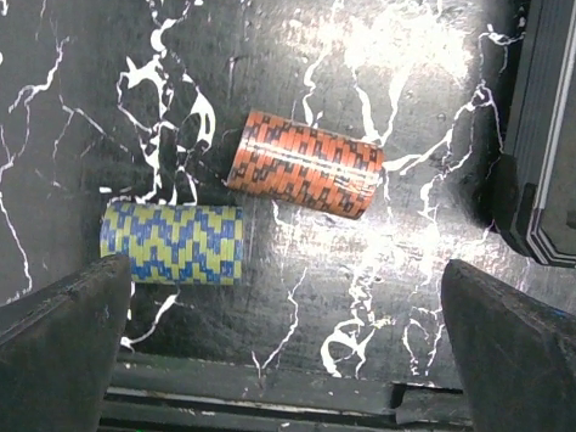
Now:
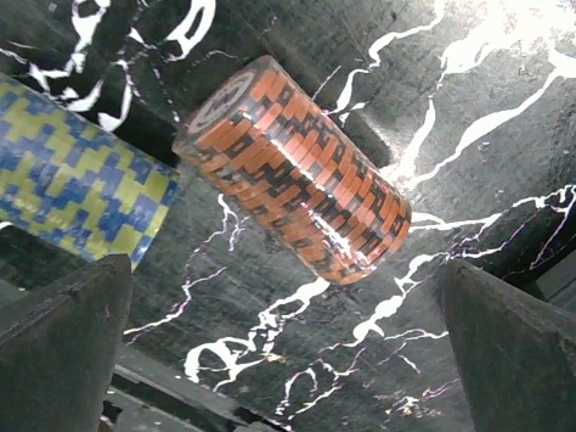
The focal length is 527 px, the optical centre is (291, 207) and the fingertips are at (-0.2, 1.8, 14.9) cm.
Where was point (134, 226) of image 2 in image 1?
[227, 237]
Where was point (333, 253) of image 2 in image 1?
[348, 198]
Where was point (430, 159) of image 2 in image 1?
[382, 121]
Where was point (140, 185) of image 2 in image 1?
[220, 216]
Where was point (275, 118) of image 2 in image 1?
[266, 130]
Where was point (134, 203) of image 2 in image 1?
[221, 225]
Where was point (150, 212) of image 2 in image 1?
[232, 225]
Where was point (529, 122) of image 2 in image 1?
[424, 66]
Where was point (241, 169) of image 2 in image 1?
[263, 167]
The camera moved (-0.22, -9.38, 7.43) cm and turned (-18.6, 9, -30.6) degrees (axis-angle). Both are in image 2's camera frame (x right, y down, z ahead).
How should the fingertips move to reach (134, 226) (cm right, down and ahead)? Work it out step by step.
Same point in image 1: (227, 237)
Lens distortion: small
Without the rotation = (227, 237) rotated by (18.6, -9, 30.6) degrees = (179, 5)
Parallax in y = 5 − 226 = -221 px
Pixels from centre = 5 − 207 = -202 px
Depth = (focal length × move down − pixels from centre × move ahead) ÷ parallax = (527 × (-9.38) − (-202) × 7.43) ÷ (-221) = (-4943.26 − (-1500.86)) ÷ (-221) = -3442.4 ÷ (-221) = 15.6 cm
Right of the camera = (x − centre x) × depth ÷ focal length = (134 − 291) × 15.6 ÷ 527 = -4.6 cm
Down from the camera = (y − centre y) × depth ÷ focal length = (226 − 207) × 15.6 ÷ 527 = 0.6 cm
From the fingertips = (right, down, depth) − fingertips = (-4.6, 0.6, 15.6) − (-0.2, 1.8, 14.9) = (-4.4, -1.2, 0.7) cm
Between the fingers? maybe
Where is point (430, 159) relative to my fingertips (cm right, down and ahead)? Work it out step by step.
Same point in image 1: (382, 121)
Lens distortion: small
Without the rotation = (382, 121) rotated by (18.6, -9, 30.6) degrees = (387, -15)
Parallax in y = -15 − 159 = -174 px
Pixels from centre = -15 − 207 = -222 px
Depth = (focal length × move down − pixels from centre × move ahead) ÷ parallax = (527 × (-9.38) − (-222) × 7.43) ÷ (-174) = (-4943.26 − (-1649.46)) ÷ (-174) = -3293.8 ÷ (-174) = 18.9 cm
Right of the camera = (x − centre x) × depth ÷ focal length = (430 − 291) × 18.9 ÷ 527 = 5.0 cm
Down from the camera = (y − centre y) × depth ÷ focal length = (159 − 207) × 18.9 ÷ 527 = -1.7 cm
From the fingertips = (right, down, depth) − fingertips = (5.0, -1.7, 18.9) − (-0.2, 1.8, 14.9) = (5.2, -3.5, 4.0) cm
Between the fingers? no
